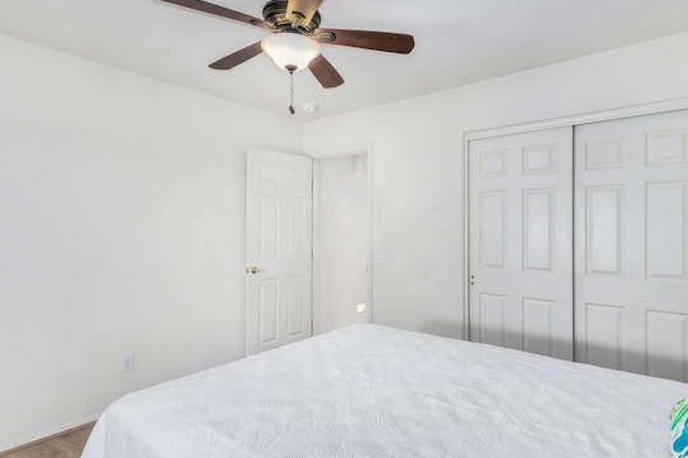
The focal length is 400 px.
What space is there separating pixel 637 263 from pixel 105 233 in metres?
3.43

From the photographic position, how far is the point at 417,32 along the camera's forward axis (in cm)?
225

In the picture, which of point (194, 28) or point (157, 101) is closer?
point (194, 28)

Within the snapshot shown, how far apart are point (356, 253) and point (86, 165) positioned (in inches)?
105

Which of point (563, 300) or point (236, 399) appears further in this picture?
point (563, 300)

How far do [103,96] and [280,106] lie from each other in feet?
4.60

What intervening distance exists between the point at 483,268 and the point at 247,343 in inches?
81.4

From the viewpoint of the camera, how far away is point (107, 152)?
2.78 m

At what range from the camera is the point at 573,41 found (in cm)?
233

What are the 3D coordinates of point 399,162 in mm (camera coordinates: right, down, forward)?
(482, -572, 3457)

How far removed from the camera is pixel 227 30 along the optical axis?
2260 millimetres

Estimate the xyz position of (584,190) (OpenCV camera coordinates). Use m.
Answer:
(1.58, -0.25, 2.61)

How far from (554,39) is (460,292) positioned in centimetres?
181

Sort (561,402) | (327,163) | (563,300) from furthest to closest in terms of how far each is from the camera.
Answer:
1. (327,163)
2. (563,300)
3. (561,402)

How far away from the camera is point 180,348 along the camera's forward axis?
3173 mm

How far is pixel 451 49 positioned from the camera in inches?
97.4

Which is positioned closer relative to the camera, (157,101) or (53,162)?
(53,162)

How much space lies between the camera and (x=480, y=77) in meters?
2.93

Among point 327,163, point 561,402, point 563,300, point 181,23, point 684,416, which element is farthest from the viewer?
point 327,163

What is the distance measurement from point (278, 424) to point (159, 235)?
217cm

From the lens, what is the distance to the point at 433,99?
10.7 ft

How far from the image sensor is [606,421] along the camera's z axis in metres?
1.30

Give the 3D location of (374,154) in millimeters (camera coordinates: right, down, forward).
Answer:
(276, -665, 3615)
